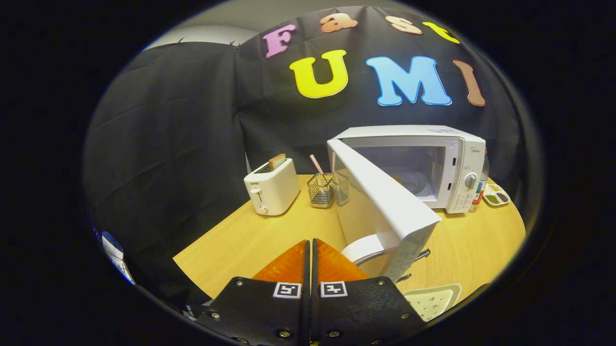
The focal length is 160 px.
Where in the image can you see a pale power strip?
(433, 299)

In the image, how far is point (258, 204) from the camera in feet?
1.622

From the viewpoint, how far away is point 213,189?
757 mm

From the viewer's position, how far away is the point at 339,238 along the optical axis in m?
0.365

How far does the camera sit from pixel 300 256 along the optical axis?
108 millimetres

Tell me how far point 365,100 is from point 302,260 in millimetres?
727

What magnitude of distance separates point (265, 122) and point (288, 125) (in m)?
0.152

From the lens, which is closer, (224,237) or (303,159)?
(224,237)

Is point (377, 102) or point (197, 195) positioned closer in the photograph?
point (377, 102)

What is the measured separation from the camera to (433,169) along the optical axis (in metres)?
0.370

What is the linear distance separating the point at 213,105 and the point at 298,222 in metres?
0.856

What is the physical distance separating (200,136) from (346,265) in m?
0.900

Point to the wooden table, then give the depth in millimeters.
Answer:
(250, 235), 429 millimeters

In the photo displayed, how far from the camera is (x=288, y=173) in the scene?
55.2 centimetres

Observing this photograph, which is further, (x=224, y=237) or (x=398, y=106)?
(x=398, y=106)

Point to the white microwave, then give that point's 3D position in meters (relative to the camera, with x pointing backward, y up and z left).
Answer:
(433, 163), at (-0.366, 0.055, -0.362)

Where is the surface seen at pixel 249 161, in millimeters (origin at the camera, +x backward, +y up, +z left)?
(-977, 137, 416)

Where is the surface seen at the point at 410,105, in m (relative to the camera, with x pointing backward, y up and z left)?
(-0.513, 0.364, -0.422)

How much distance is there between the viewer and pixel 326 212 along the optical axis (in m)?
0.489

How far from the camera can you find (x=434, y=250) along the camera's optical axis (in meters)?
0.232

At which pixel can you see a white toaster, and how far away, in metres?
(272, 188), 0.464 metres
